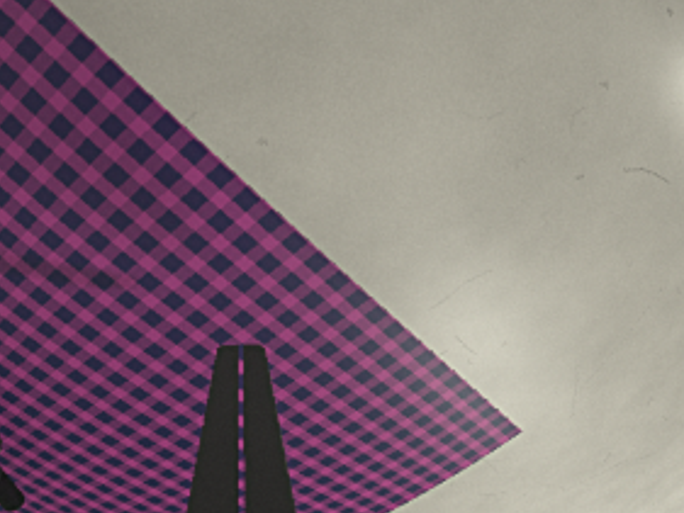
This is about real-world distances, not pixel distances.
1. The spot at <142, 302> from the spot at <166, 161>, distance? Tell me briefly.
approx 4.3 centimeters
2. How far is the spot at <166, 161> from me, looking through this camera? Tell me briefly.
Depth: 12.7 centimeters.
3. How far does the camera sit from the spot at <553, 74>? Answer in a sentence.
It's roughly 13.5 centimeters from the lens.
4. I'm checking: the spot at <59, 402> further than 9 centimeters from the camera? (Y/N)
Y
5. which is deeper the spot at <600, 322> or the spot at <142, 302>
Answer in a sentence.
That would be the spot at <600, 322>.
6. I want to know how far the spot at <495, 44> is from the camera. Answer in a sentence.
The camera is 12.8 centimeters from the spot at <495, 44>.
